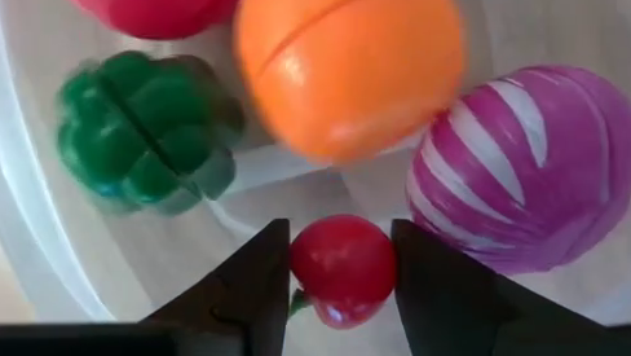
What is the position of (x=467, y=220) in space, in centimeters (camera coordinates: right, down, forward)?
(3.3, 0.9, 9.1)

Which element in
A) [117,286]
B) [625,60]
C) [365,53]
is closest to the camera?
[365,53]

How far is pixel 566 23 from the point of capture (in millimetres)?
125

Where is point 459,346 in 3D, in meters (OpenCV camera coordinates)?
(0.024, 0.028, 0.070)

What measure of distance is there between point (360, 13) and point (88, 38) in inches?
4.27

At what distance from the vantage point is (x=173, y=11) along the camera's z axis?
0.097 metres

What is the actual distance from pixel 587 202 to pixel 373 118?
0.155 ft

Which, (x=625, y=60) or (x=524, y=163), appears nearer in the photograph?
(x=524, y=163)

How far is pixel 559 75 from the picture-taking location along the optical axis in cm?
9.0

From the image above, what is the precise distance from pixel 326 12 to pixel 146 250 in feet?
0.379

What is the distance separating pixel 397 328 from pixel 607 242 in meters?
0.074

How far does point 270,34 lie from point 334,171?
64 millimetres

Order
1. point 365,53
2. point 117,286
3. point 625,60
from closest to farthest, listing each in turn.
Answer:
1. point 365,53
2. point 625,60
3. point 117,286

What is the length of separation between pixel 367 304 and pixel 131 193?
0.062m

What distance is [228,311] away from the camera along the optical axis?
0.200 feet

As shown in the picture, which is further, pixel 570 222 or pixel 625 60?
pixel 625 60

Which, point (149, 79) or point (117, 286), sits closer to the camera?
point (149, 79)

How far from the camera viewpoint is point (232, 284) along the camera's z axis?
7.0 centimetres

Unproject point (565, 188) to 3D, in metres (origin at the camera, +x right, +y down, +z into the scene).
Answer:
(0.051, 0.002, 0.085)

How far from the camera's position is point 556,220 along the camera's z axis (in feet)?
0.285

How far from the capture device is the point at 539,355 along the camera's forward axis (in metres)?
0.051

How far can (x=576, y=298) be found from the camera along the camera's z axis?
0.140 meters

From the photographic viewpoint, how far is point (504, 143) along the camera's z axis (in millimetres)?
86
